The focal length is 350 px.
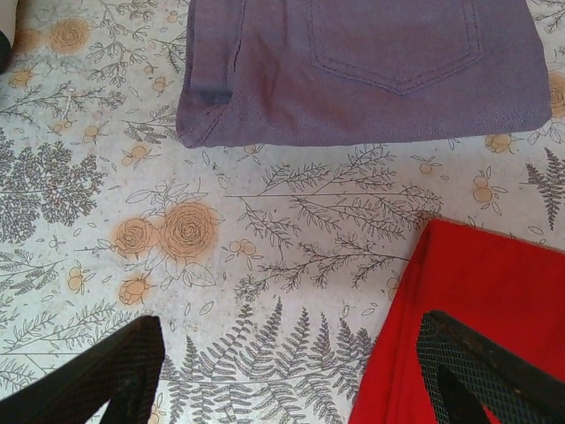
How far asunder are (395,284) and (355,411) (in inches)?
3.23

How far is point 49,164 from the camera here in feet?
0.894

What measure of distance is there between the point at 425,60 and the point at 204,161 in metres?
0.178

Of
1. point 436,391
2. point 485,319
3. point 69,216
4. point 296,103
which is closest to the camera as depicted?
point 436,391

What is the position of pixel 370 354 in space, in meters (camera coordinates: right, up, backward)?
(0.055, -0.089, -0.219)

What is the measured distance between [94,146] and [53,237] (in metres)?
0.077

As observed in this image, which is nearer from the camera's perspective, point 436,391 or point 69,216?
point 436,391

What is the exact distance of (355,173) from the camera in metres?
0.252

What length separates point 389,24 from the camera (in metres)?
0.254

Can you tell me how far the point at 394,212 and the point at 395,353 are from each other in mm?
93

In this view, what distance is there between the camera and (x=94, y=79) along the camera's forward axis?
29.1cm

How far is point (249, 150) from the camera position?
0.263m

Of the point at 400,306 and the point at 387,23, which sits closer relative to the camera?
the point at 400,306

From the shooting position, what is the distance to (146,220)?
25.4cm

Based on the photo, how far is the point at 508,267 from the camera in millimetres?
214

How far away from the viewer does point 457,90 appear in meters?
0.236

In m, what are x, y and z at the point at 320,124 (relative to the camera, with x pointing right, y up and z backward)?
(0.025, 0.062, -0.234)

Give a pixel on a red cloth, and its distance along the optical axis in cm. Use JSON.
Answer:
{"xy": [485, 274], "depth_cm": 21.3}
